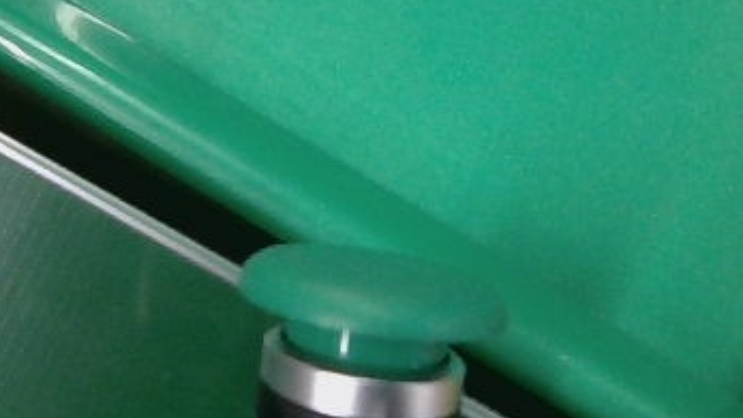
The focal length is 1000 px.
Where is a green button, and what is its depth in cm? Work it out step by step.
Location: (375, 314)
Opposite edges: (244, 293), (496, 332)
Apparent size = √((496 - 244)² + (332 - 293)²) = 255 px
True size ≈ 3.7 cm
Distance = focal length × true size / apparent size = 1000 × 3.7 / 255 = 14.5 cm
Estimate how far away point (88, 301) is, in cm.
16.1
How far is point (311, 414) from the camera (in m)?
0.136
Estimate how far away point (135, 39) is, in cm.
22.5
